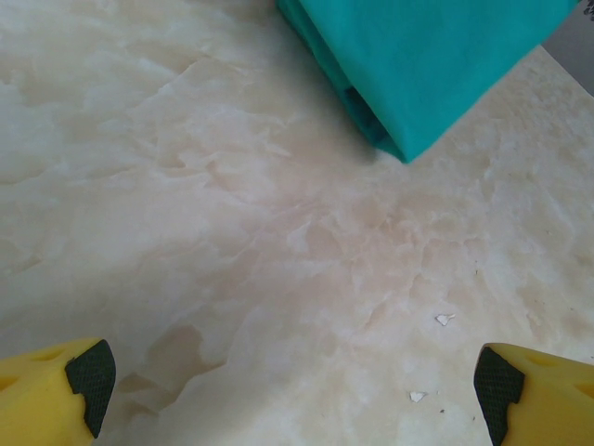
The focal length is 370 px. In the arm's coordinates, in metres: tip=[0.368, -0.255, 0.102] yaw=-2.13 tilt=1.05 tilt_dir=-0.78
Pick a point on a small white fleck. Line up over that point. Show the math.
Small white fleck: at (444, 318)
Going straight down, the gripper lands at: (224, 396)
Offset right in the picture ≈ 0.130 m
Offset up in the picture ≈ 0.050 m
Picture right, in the arm's axes = (cos(yaw), sin(yaw)) = (cos(-2.13), sin(-2.13)) = (-0.531, -0.848)
Picture up, in the arm's axes = (-sin(yaw), cos(yaw)) = (0.848, -0.531)
Move = offset right × picture right + offset up × picture up = 0.130 × (-0.531, -0.848) + 0.050 × (0.848, -0.531) = (-0.027, -0.137) m
Target = tip + move = (0.368, -0.255) + (-0.027, -0.137) = (0.341, -0.392) m
Length of the move = √((-0.027)² + (-0.137)²) = 0.140 m
Lined up to begin with (within 0.02 m)? 0.140 ≥ 0.02, so no
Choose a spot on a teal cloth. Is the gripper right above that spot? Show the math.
Teal cloth: at (406, 65)
Going straight down, the gripper lands at: (224, 396)
Offset right in the picture ≈ 0.076 m
Offset up in the picture ≈ 0.178 m
Picture right, in the arm's axes = (cos(yaw), sin(yaw)) = (cos(-2.13), sin(-2.13)) = (-0.531, -0.848)
Picture up, in the arm's axes = (-sin(yaw), cos(yaw)) = (0.848, -0.531)
Move = offset right × picture right + offset up × picture up = 0.076 × (-0.531, -0.848) + 0.178 × (0.848, -0.531) = (0.111, -0.159) m
Target = tip + move = (0.368, -0.255) + (0.111, -0.159) = (0.479, -0.414) m
Length of the move = √(0.111² + (-0.159)²) = 0.194 m
Lined up (within 0.02 m)? 0.194 ≥ 0.02, so no
